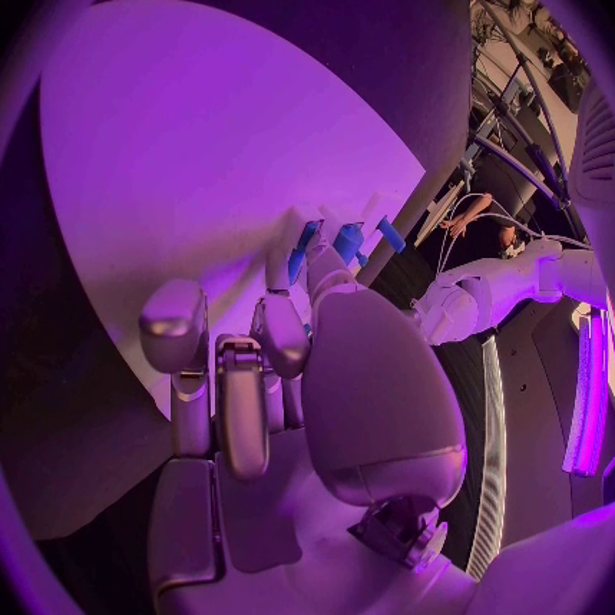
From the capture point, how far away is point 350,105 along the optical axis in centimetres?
8.6

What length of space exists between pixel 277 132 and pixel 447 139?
34.9cm

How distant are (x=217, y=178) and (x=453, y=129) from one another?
14.97 inches

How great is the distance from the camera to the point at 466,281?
0.311m

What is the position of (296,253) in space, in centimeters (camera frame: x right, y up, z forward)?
(-0.8, 3.0, 12.9)

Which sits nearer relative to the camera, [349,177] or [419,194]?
[349,177]

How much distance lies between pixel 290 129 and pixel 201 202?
4.8 centimetres

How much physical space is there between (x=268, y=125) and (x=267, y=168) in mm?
18

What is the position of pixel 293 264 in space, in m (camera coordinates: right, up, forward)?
(-0.010, 0.024, 0.134)

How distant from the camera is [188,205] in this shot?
66 millimetres

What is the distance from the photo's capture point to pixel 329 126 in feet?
0.291

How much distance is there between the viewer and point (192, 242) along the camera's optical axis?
3.11 inches

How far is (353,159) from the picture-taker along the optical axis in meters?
0.123

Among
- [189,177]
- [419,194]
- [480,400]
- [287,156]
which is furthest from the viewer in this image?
[480,400]

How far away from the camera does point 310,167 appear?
0.102m

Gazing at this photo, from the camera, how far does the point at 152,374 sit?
108mm

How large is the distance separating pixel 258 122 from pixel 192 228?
0.046 metres

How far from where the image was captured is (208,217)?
0.254 ft

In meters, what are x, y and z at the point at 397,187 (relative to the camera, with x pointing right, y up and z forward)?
(0.117, 0.127, 0.218)

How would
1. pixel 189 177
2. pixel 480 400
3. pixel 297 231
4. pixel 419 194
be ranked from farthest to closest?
pixel 480 400, pixel 419 194, pixel 297 231, pixel 189 177

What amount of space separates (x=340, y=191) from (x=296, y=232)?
0.052 metres

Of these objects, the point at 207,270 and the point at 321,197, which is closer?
the point at 207,270
